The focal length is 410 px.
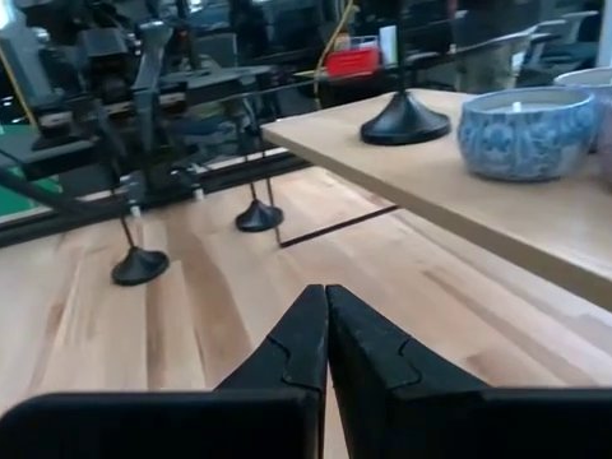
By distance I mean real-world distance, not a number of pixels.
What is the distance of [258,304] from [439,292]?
0.556 ft

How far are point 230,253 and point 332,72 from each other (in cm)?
220.7

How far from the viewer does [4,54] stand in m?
3.072

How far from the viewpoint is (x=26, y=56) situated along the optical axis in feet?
10.264

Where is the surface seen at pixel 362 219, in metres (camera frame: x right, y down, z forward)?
(0.073, -0.012, 0.538)

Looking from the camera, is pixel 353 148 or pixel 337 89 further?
pixel 337 89

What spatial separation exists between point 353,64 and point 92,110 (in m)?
2.121

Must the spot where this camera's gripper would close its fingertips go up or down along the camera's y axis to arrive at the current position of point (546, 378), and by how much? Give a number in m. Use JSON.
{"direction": "down", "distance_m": 0.080}

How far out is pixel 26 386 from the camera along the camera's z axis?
0.337 meters

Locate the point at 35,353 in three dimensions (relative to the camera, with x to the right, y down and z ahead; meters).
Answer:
(-0.256, 0.118, 0.377)

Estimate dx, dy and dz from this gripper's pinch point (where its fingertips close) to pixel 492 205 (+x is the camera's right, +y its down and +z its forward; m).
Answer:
(0.080, -0.030, 0.086)

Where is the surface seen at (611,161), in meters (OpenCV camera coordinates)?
(0.131, -0.029, 0.182)

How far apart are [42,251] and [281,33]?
301.3cm

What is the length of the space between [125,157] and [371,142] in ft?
1.087

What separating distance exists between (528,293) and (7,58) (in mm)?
3953

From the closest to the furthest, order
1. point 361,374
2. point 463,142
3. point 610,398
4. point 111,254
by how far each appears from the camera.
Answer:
point 610,398
point 361,374
point 463,142
point 111,254

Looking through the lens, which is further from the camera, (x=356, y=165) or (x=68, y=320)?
(x=68, y=320)

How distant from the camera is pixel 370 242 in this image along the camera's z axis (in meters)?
0.480

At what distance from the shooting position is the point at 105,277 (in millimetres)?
497

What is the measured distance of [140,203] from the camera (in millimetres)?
684

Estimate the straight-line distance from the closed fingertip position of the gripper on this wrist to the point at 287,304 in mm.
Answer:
292

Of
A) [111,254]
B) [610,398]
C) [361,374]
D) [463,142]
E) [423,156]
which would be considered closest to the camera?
[610,398]

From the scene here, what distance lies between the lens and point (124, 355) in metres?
0.358

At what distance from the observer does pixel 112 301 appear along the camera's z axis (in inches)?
17.42

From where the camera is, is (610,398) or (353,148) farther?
(353,148)

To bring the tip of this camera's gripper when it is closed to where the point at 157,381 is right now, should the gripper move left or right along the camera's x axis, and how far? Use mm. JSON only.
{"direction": "left", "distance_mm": 125}

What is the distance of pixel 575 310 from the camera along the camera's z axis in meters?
0.333
